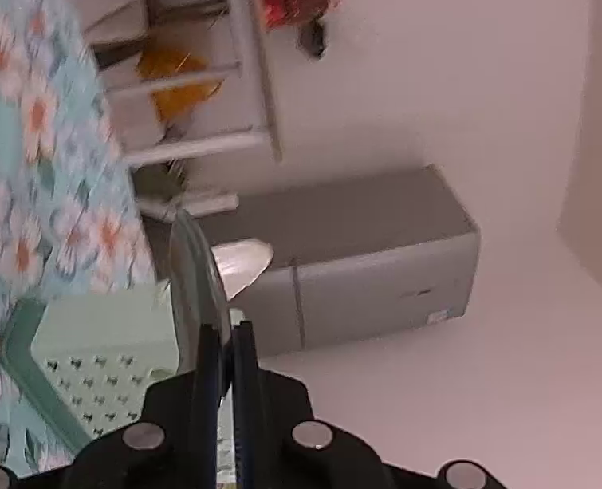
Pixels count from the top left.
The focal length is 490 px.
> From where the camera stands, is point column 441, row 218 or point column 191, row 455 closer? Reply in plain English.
Point column 191, row 455 is the nearer one.
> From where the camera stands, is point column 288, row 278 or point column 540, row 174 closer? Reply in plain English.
Point column 288, row 278 is the nearer one.
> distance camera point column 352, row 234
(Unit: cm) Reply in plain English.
That's 222 cm.
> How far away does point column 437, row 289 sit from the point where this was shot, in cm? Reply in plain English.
I'd say 232 cm.
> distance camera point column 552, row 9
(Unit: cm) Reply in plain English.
Close to 216 cm.
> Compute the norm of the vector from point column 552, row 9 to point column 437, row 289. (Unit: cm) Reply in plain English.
Looks like 161 cm.
